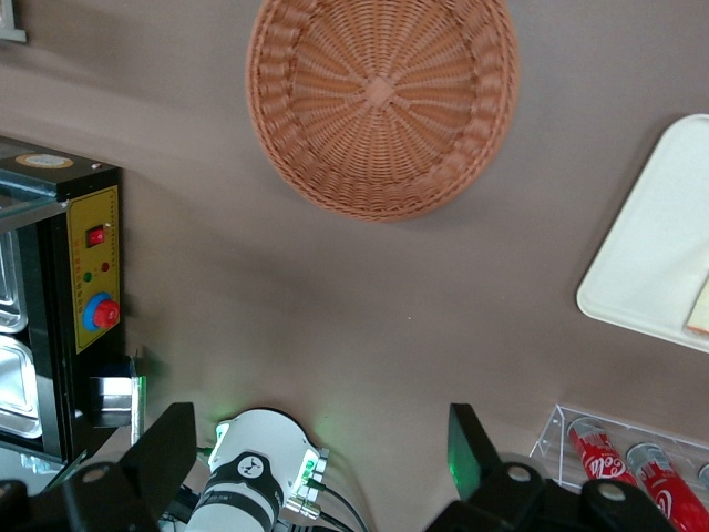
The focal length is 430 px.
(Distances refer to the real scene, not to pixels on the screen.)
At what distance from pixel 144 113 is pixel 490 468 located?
61.4 cm

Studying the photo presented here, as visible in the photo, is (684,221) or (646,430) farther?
(646,430)

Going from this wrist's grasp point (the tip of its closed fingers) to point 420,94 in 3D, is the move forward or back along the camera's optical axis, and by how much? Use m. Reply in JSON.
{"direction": "forward", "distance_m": 0.332}

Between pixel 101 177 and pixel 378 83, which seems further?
pixel 101 177

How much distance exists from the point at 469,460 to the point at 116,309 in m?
0.651

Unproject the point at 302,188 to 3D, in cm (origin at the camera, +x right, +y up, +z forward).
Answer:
(-6.6, 10.0, 51.8)

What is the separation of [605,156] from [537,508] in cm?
51.3

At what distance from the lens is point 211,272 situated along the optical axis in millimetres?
647

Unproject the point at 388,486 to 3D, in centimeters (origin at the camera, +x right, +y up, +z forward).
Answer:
(5.5, -38.2, 76.3)

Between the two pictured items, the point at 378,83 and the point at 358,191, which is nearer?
the point at 378,83

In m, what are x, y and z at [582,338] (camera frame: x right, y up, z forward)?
(0.313, -0.093, 0.596)

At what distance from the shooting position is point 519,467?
10.4 cm

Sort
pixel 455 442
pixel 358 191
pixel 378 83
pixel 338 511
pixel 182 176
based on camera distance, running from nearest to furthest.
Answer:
pixel 455 442 → pixel 378 83 → pixel 358 191 → pixel 182 176 → pixel 338 511

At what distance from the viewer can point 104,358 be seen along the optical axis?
0.679 meters

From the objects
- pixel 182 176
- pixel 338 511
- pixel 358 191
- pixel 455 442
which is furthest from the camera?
pixel 338 511

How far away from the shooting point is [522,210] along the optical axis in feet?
1.772

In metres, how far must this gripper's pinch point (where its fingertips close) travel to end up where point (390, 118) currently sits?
0.421

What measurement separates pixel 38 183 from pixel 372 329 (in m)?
0.459

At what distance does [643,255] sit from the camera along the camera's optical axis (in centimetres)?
53.7

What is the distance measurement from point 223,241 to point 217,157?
0.118 m

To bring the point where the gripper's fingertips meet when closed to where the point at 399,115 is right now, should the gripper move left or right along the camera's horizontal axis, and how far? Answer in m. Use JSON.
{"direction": "right", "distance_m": 0.062}

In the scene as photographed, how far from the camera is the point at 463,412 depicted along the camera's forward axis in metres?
0.136

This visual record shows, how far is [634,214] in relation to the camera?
519 mm

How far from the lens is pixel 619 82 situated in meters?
0.471

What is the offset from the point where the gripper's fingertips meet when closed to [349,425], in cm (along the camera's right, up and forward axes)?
(-0.1, -20.5, 55.8)

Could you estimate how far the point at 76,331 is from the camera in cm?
59.1

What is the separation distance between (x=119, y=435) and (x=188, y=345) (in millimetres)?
283
